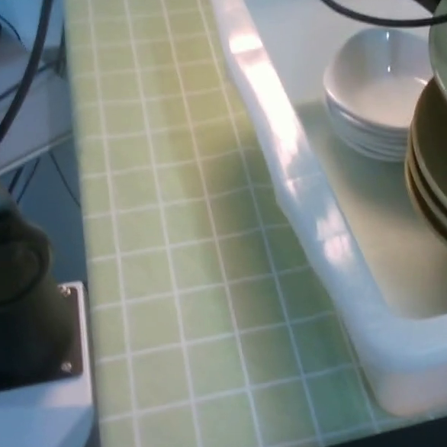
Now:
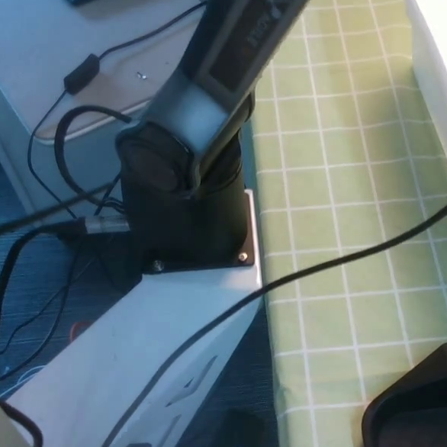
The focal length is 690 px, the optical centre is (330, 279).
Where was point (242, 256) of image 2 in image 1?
[65, 366]
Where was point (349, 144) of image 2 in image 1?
[193, 218]
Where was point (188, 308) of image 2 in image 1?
[4, 436]
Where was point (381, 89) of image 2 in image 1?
[228, 152]
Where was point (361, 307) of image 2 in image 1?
[209, 413]
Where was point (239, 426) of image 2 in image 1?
out of view
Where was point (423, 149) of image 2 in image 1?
[277, 216]
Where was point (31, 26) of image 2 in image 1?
out of view
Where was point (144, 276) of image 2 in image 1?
out of view
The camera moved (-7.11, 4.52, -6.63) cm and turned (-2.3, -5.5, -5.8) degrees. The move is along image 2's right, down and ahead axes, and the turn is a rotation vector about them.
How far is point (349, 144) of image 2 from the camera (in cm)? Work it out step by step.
Same point in image 1: (193, 218)
Lens distortion: small
Without the rotation = (193, 218) rotated by (2.3, 5.5, 5.8) degrees = (268, 181)
Disparity in x = 268 - 349 = -81 px
Pixels from centre = 268 - 330 = -62 px
Depth = (focal length * move right - pixels from centre * move ahead) / disparity = (690 * (-7.11) - (-62) * (-6.63)) / (-81) = (-4905.9 - 411.06) / (-81) = -5316.96 / (-81) = 65.6 cm
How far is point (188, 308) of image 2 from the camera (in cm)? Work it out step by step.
Same point in image 1: (4, 436)
Lens distortion: small
Without the rotation = (4, 436) rotated by (2.3, 5.5, 5.8) degrees = (72, 373)
Disparity in x = 72 - 188 = -116 px
Pixels from centre = 72 - 330 = -258 px
Depth = (focal length * move right - pixels from centre * move ahead) / disparity = (690 * (-7.11) - (-258) * (-6.63)) / (-116) = (-4905.9 - 1710.54) / (-116) = -6616.44 / (-116) = 57.0 cm
